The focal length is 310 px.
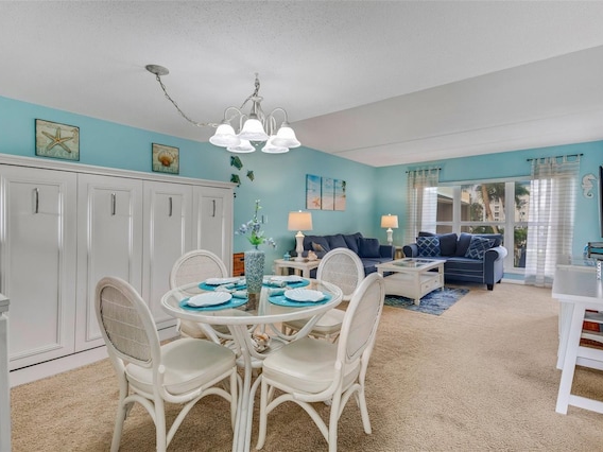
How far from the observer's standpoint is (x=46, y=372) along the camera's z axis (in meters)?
2.32

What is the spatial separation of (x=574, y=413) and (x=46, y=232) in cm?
376

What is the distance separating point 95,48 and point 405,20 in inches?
67.5

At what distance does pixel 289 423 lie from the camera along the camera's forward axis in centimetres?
173

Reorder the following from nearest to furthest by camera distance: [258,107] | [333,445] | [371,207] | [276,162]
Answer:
[333,445], [258,107], [276,162], [371,207]

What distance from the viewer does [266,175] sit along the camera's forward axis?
4.76m

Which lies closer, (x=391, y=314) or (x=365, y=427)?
(x=365, y=427)

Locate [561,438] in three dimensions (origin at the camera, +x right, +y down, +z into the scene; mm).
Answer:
(1372, 1124, 1586)

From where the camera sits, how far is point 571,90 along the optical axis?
2869mm

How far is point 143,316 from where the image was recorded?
1.26 m

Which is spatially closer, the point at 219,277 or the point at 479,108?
the point at 219,277

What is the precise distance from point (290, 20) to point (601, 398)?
2962mm

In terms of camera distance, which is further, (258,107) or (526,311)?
(526,311)

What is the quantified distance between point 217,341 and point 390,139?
396 cm

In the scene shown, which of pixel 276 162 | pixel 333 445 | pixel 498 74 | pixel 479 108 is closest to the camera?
pixel 333 445

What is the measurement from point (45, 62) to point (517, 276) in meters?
7.03

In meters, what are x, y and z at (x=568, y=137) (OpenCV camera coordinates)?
(4.12, -1.37, 4.63)

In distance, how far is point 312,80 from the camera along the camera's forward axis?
2116 millimetres

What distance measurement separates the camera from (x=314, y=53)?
1782mm

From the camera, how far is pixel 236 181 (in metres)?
4.28

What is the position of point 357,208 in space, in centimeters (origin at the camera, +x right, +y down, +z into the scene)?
(126, -39, 685)

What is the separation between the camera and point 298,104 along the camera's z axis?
2.55 metres

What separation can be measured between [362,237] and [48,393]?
540 cm
